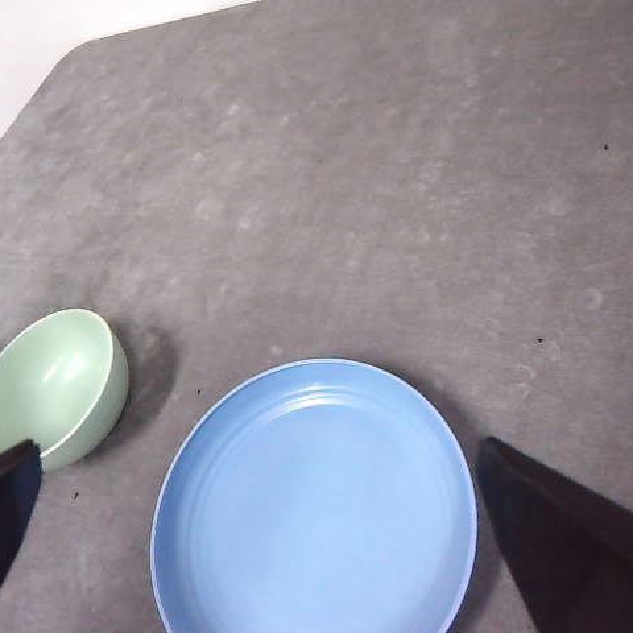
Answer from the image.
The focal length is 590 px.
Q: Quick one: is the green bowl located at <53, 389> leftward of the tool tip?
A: Yes.
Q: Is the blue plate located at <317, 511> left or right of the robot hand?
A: right
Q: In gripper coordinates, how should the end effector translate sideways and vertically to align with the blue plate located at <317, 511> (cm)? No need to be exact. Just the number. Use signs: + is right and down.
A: 3, 17
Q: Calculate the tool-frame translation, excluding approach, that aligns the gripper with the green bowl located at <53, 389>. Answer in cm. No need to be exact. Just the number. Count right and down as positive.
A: -18, 18
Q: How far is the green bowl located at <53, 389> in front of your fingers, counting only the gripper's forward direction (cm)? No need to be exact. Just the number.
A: 36
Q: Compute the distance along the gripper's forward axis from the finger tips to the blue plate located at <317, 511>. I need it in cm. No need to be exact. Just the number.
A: 19
